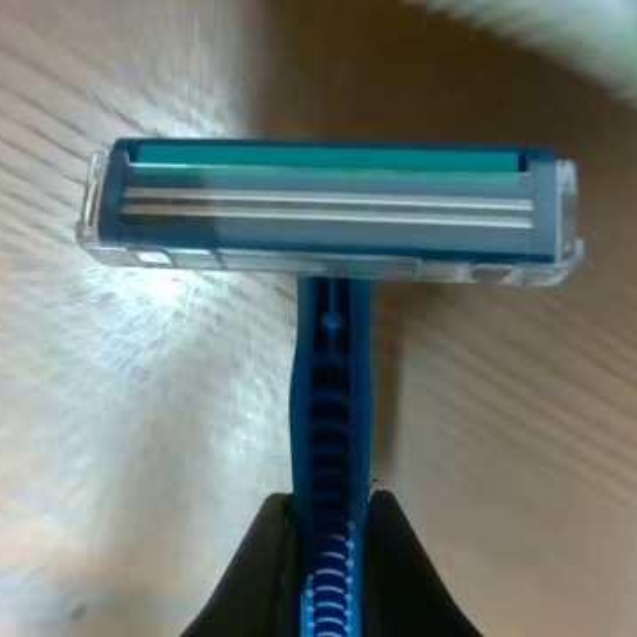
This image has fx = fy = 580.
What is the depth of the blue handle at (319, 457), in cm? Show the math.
Real span ≈ 1.0 cm
Opposite edges: (292, 457), (368, 457)
Span in pixels = 368 − 292 = 76 px
Distance = focal length × real span / span in pixels = 580 × 1.0 / 76 = 7.6 cm
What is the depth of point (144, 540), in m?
0.149
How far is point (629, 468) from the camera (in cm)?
13.1
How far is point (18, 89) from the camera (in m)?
0.093
